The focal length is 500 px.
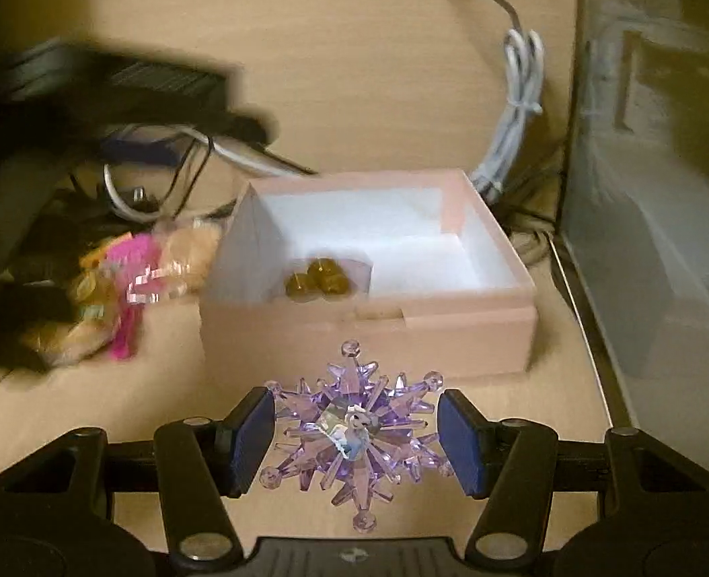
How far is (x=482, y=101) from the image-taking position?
45.2 centimetres

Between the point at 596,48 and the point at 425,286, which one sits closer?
the point at 596,48

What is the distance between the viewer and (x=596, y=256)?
12.73 inches

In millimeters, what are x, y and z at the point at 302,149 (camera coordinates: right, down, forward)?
(-53, -141, 507)

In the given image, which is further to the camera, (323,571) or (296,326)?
(296,326)

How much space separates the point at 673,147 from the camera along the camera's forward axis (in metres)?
0.217

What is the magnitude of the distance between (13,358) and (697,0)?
1.104ft

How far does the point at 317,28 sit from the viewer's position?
438 mm

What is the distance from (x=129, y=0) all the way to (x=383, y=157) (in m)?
0.323

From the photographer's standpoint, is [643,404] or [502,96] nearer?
[643,404]

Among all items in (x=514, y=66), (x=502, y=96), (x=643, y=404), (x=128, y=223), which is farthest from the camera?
(x=128, y=223)

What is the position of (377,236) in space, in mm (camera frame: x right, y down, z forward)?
(21, -48, 476)

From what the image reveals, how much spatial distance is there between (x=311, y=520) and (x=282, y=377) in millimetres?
96

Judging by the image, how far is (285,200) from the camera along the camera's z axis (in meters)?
0.462

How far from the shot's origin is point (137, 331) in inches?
14.68

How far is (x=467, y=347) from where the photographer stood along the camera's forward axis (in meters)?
0.309

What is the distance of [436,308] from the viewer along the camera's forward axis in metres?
0.297

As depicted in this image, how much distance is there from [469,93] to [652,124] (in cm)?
23.6

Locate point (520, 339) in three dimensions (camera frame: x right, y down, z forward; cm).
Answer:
(10.1, 3.1, 30.1)

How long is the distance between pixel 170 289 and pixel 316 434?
311 mm

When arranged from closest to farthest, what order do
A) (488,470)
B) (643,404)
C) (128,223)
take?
(488,470) → (643,404) → (128,223)

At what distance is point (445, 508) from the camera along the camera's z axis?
0.795 feet

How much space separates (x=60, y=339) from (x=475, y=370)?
0.293m
